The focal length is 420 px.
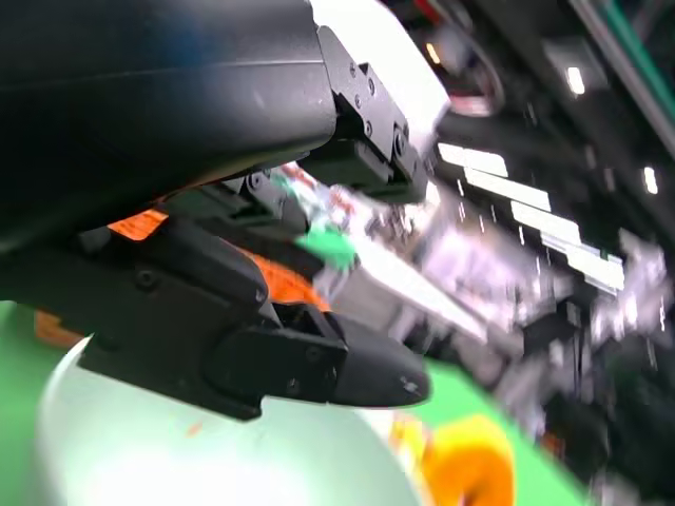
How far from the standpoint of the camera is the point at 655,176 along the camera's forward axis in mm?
4222

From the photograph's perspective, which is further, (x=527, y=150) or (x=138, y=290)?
(x=527, y=150)

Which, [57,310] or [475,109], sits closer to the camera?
[57,310]

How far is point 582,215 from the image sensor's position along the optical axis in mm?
5427

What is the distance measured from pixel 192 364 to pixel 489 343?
2.101 m

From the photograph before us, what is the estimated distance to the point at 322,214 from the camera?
46.32 inches

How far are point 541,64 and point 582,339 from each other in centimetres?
299.9

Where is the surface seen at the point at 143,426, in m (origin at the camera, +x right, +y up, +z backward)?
(-0.128, -0.110, -0.260)

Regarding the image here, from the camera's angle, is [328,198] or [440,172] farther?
[440,172]

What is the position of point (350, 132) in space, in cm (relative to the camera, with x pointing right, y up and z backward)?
(0.1, 3.0, -10.2)

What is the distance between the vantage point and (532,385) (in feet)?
8.910

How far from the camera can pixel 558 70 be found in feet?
12.492

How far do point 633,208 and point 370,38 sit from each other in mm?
4471

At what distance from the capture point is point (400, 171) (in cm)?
12.1

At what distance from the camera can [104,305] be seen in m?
0.065

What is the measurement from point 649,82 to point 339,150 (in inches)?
165.89

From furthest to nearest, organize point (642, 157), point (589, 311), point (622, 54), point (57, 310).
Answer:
point (642, 157), point (622, 54), point (589, 311), point (57, 310)

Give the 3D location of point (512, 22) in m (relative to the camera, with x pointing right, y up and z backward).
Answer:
(1.515, 2.098, -3.701)

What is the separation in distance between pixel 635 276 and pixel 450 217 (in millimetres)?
3583

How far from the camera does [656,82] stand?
10.699 ft

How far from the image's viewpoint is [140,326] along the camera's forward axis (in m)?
0.070

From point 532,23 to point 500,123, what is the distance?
1.664 metres

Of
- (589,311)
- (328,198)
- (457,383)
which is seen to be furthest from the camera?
(589,311)
